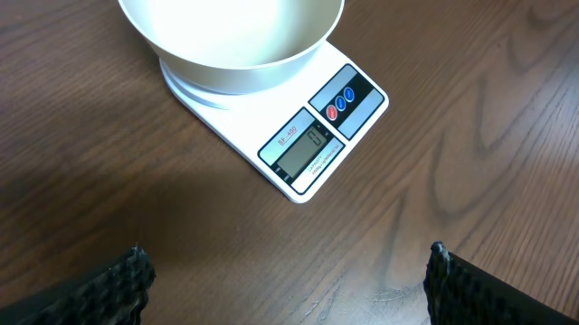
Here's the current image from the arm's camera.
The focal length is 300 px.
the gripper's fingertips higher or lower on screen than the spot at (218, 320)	higher
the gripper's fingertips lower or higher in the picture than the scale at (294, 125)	lower
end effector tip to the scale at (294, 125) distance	19 cm
